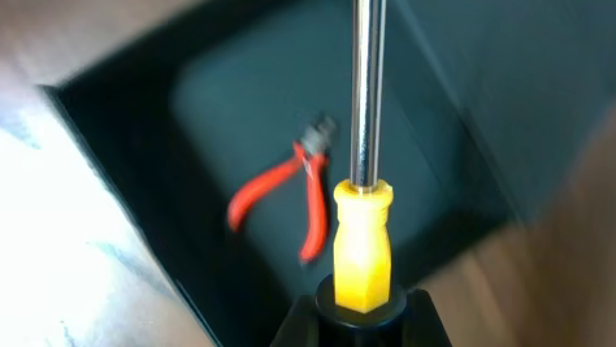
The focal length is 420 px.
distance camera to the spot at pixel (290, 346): 70 mm
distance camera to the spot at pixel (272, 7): 280 mm
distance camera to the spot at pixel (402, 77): 274 mm
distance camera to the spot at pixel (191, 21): 233 mm
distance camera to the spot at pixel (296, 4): 296 mm
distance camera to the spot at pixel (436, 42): 238 mm
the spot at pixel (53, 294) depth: 290 mm
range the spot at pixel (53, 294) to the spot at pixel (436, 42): 294 mm
